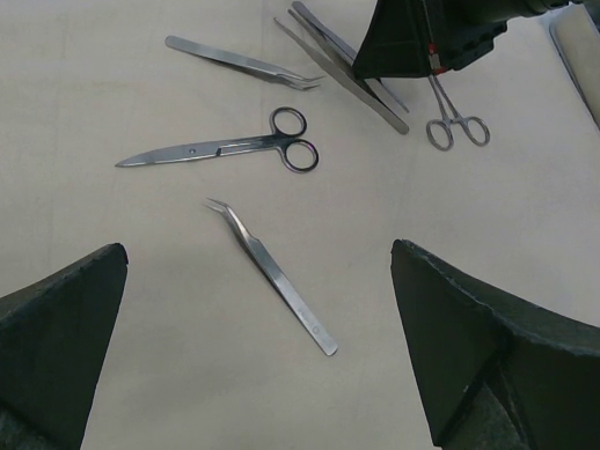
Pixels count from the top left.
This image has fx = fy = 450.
Measure how far the scissors at (x=280, y=140) is from the gripper's fingertips. (Unit: m) 0.18
